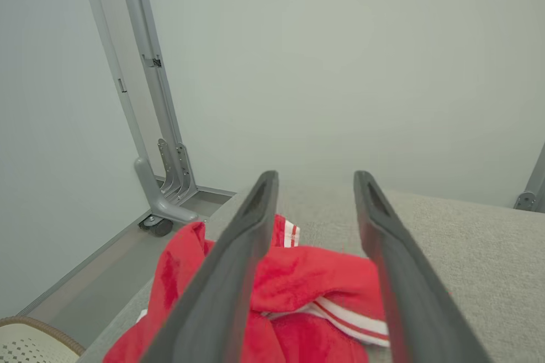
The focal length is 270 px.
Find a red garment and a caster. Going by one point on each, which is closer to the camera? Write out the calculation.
Red garment: pixel (315, 296), depth ≈ 19.1 cm
Caster: pixel (155, 224), depth ≈ 80.9 cm
Comparison: 19.1 < 80.9
Answer: red garment
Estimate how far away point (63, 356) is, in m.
0.42
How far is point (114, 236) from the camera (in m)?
0.71
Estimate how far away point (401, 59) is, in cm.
56.6
